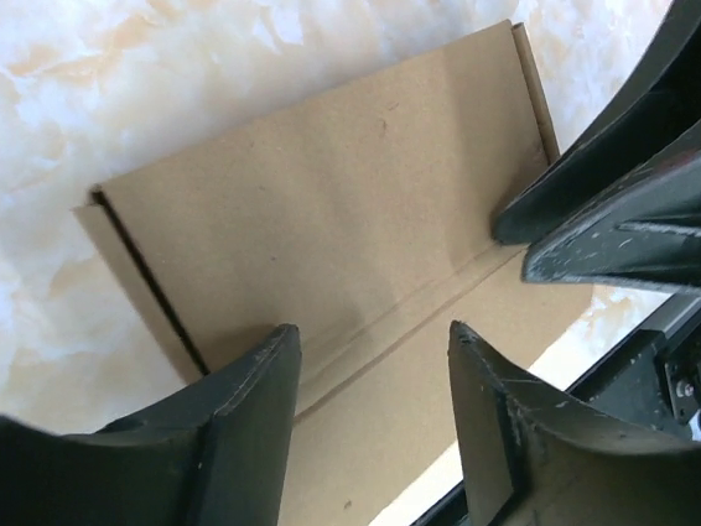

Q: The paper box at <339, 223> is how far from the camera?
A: 160 mm
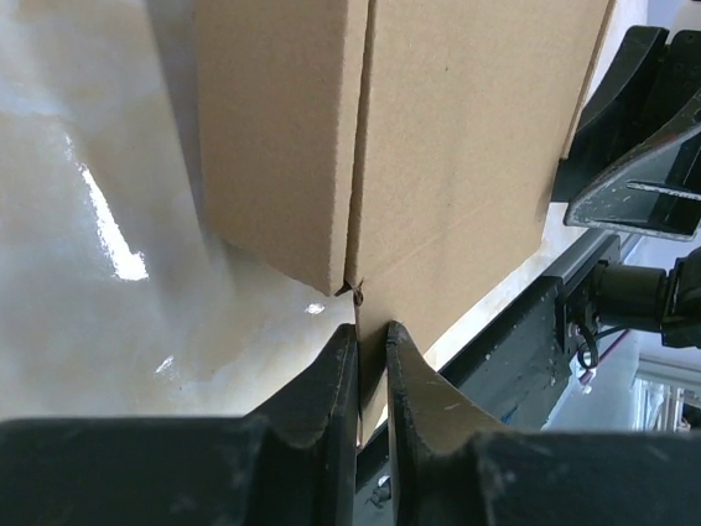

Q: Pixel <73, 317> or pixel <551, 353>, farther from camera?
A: pixel <551, 353>
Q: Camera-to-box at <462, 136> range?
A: 142 mm
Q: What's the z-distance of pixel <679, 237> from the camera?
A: 251 mm
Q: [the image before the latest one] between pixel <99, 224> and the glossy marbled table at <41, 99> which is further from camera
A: the glossy marbled table at <41, 99>
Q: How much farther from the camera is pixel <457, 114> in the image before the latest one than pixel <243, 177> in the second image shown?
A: 64 mm
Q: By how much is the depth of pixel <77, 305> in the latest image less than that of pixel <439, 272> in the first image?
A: 60 mm
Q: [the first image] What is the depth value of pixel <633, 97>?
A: 177 mm
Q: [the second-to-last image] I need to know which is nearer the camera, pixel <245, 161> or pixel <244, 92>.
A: pixel <245, 161>
